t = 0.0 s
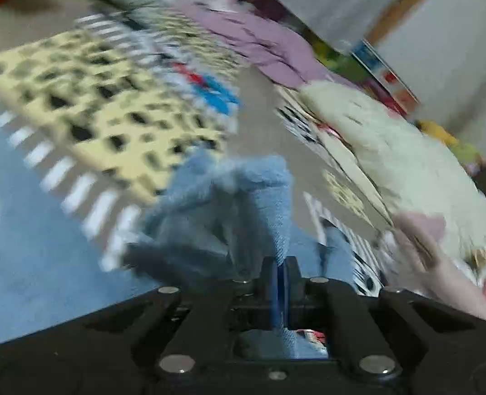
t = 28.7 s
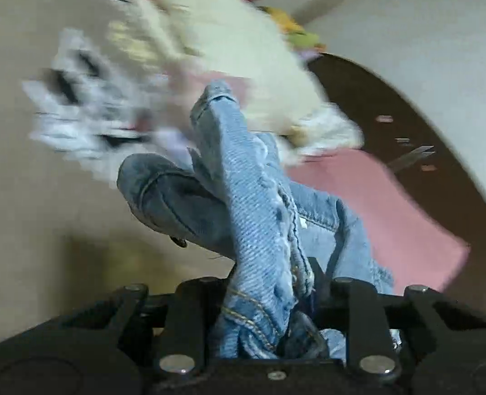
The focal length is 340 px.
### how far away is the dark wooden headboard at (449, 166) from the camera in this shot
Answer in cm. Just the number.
100.5

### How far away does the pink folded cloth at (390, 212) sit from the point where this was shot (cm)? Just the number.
91.8

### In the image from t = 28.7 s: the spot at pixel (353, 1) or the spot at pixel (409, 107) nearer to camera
spot at pixel (409, 107)

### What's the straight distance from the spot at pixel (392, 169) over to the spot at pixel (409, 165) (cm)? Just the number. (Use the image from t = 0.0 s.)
5.5

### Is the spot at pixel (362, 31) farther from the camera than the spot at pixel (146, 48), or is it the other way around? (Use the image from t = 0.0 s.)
spot at pixel (362, 31)

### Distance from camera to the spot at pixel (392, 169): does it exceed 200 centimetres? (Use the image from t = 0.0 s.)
No

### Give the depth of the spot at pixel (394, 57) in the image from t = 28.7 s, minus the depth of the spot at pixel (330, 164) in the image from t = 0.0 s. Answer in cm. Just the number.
48.6

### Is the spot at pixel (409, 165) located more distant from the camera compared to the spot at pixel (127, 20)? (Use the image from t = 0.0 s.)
Yes

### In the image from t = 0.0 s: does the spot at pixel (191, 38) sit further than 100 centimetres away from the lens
No

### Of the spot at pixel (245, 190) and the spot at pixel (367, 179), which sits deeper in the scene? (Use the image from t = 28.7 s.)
spot at pixel (367, 179)

